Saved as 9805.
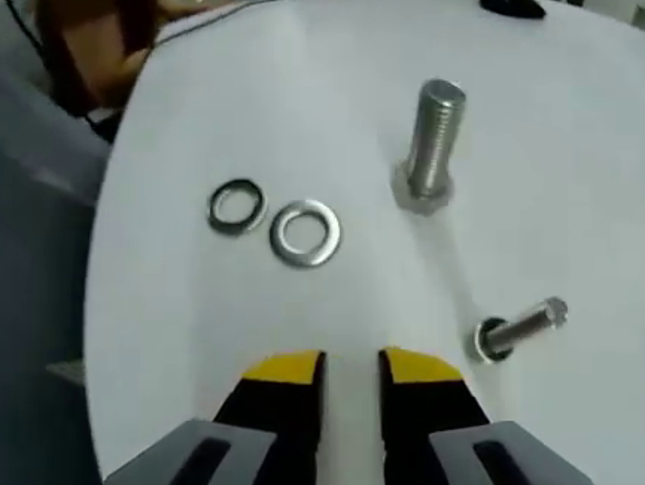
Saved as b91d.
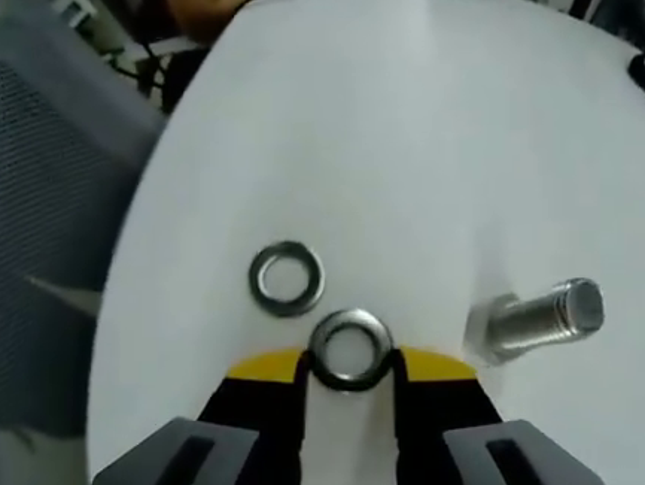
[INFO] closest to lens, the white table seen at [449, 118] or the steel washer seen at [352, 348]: The steel washer.
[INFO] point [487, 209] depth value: 148 millimetres.
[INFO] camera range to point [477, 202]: 150 millimetres.
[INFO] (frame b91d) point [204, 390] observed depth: 132 millimetres.
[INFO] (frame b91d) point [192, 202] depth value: 167 millimetres.
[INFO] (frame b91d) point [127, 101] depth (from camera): 167 millimetres.
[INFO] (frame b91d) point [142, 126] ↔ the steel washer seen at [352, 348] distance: 193 millimetres.
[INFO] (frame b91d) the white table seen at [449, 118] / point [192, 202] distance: 159 millimetres.
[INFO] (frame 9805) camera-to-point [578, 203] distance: 152 millimetres.
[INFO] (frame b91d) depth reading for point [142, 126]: 183 millimetres.
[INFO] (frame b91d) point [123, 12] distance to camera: 385 millimetres.
